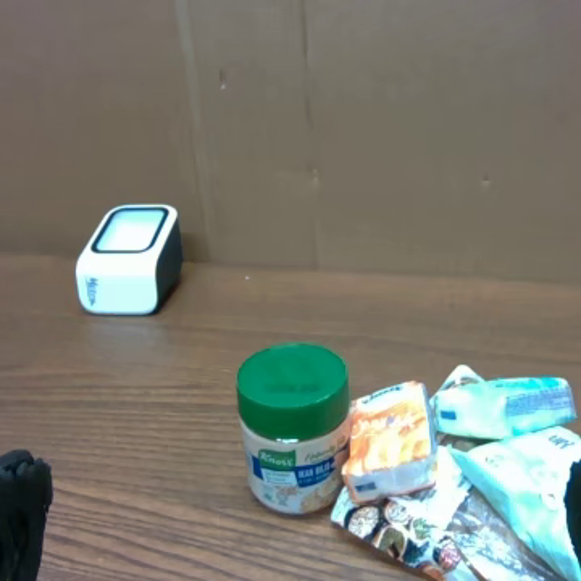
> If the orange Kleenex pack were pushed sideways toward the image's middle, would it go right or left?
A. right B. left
B. left
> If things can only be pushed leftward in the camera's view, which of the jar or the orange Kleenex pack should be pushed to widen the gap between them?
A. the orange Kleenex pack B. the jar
B. the jar
